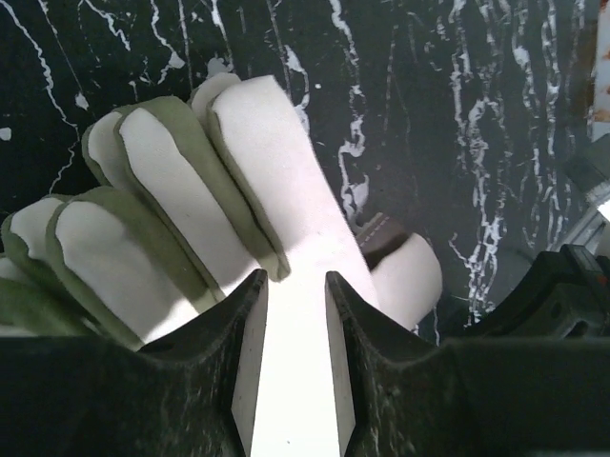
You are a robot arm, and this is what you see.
How far in the gripper's pointing direction does the glove lie beyond the fingertips in cm? Answer: 1.4
Do we move right or left to line up with the glove? Answer: left
